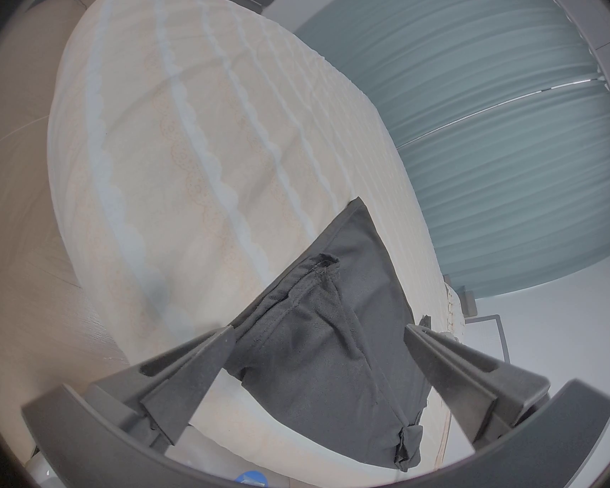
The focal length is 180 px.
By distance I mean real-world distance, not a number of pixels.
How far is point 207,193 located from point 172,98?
97mm

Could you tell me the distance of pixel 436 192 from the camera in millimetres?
1313

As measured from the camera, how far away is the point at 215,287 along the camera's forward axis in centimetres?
12.2

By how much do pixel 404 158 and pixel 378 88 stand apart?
0.647 meters

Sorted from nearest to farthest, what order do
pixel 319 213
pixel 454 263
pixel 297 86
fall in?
pixel 319 213
pixel 297 86
pixel 454 263

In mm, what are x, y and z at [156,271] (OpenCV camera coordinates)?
(-92, 17, 97)

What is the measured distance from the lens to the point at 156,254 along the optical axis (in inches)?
3.89

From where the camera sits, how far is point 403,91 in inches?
42.85

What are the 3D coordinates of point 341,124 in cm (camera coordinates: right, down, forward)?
(8.3, -28.6, 38.7)

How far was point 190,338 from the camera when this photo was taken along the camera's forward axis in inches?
4.03

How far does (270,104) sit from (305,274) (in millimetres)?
221

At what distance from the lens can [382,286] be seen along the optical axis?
0.308 m

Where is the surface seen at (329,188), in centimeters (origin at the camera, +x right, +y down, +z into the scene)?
(3.5, -8.1, 26.2)

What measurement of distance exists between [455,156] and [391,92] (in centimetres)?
74.1

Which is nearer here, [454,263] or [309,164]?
[309,164]

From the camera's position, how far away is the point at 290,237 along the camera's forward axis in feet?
0.608

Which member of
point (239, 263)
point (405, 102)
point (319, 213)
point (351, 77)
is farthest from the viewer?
point (351, 77)

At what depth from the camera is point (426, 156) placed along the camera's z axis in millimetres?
1235

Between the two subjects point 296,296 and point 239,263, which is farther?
point 296,296

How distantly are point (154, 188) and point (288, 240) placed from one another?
122mm

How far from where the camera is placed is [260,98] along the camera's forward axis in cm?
19.7

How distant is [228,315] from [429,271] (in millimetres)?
947
